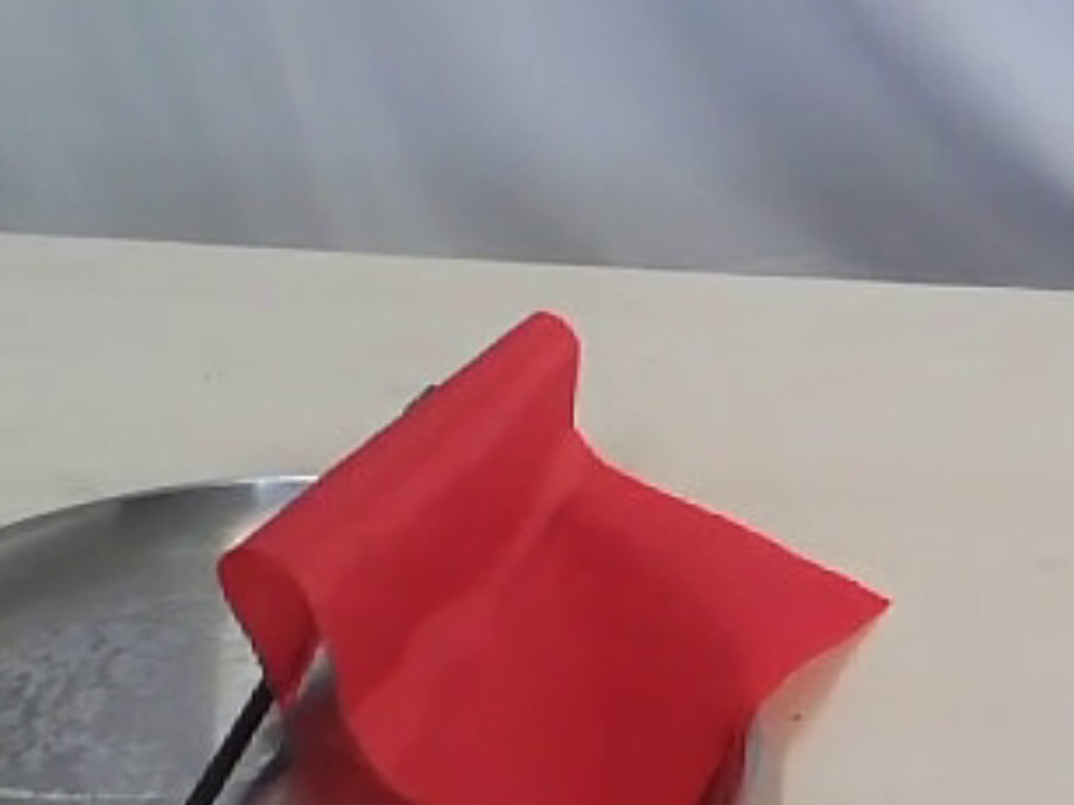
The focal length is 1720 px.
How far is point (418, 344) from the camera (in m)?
0.638
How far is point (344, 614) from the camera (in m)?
0.409
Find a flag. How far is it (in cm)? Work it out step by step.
Pixel: (523, 582)
Edge pixels: (355, 453), (720, 769)
Size in the image = √((720 − 355)² + (769 − 453)²) = 483 px
Physical size ≈ 12.4 cm
Depth = focal length × physical size ÷ size in the image = 1720 × 12.4 ÷ 483 = 44.2 cm
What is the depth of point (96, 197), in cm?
115.3
